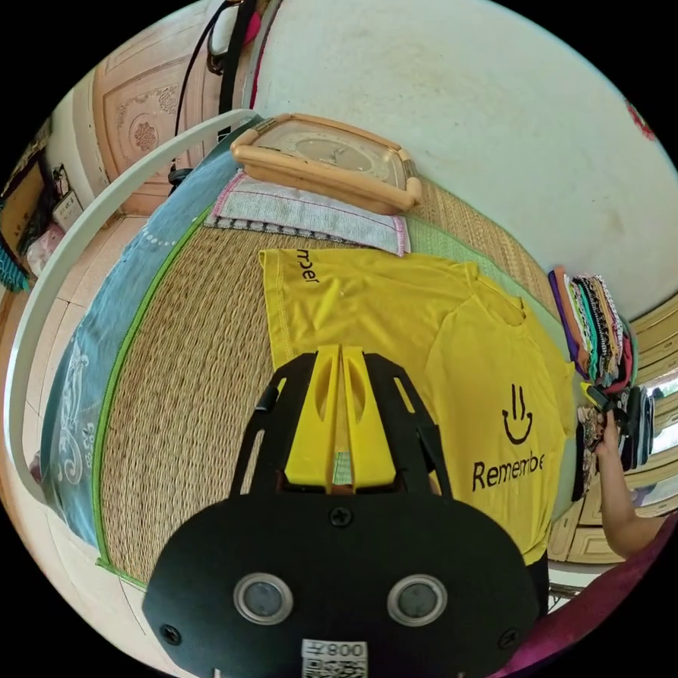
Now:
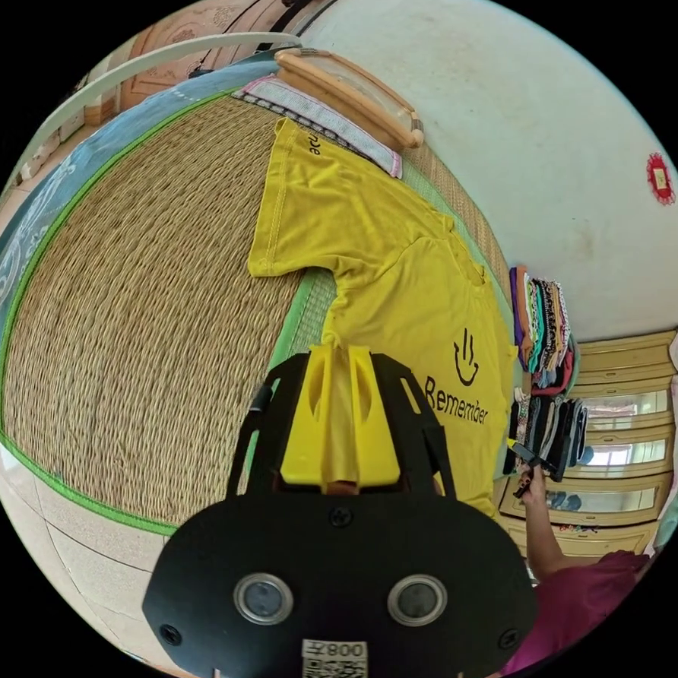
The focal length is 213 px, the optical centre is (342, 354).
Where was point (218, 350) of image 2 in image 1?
hidden
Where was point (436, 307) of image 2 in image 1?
[476, 389]
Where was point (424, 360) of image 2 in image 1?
[472, 450]
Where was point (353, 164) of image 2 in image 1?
[353, 265]
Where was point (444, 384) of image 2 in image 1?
[495, 460]
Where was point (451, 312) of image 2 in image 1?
[493, 382]
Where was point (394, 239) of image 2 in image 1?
[418, 341]
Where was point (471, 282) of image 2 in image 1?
[511, 325]
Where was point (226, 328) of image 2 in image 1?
hidden
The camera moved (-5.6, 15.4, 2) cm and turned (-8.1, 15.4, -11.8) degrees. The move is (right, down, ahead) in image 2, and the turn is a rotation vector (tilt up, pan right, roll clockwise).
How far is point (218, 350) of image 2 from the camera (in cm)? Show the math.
Same point in image 1: hidden, so can't triangulate
Depth ≈ 18.9 cm
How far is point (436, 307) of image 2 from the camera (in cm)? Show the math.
Same point in image 1: (476, 389)
Lens distortion: too large to triangulate
Depth ≈ 42.1 cm
